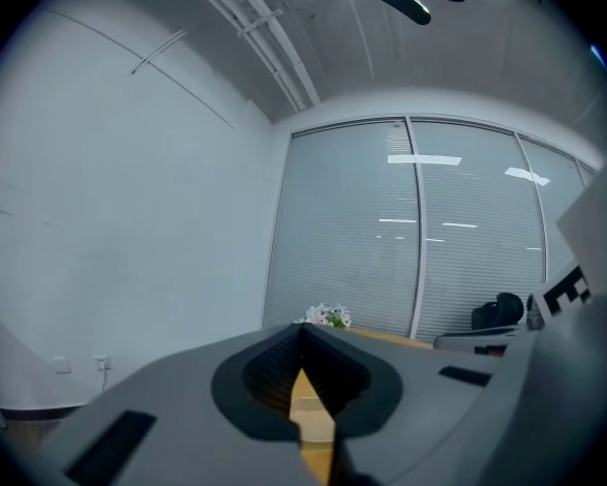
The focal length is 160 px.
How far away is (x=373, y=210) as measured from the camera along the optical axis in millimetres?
1002

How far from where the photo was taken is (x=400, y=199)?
943 millimetres

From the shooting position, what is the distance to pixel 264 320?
1.155 meters

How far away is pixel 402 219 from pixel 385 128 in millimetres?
819

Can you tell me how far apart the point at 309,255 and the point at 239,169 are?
0.907m

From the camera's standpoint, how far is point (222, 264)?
1.047 metres

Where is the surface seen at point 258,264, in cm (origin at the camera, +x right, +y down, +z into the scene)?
(-37.1, 17.3, 123.3)

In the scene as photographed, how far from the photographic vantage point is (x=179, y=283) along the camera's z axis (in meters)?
0.762

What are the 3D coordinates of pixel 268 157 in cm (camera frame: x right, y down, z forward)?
(-34.7, -86.0, 144.0)

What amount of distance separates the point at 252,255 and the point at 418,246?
1.217m

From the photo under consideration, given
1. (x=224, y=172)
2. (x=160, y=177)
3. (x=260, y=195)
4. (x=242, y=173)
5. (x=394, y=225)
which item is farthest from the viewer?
(x=260, y=195)

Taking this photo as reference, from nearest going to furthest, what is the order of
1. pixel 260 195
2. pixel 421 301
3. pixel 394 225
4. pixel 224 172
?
pixel 421 301
pixel 394 225
pixel 224 172
pixel 260 195

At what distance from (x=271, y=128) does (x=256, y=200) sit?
2.962 ft

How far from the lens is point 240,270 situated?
1193 millimetres

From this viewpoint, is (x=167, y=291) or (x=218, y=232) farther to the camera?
(x=218, y=232)

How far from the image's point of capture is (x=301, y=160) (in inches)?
51.40

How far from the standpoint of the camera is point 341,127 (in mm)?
1220

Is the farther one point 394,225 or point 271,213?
point 271,213

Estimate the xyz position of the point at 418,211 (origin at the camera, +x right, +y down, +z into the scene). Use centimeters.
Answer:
(75.1, -21.2, 88.7)

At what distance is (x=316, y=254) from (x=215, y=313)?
85.2 centimetres

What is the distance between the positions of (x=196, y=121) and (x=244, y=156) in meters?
0.485

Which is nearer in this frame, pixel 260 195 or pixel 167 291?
pixel 167 291

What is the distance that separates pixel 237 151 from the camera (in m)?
1.131
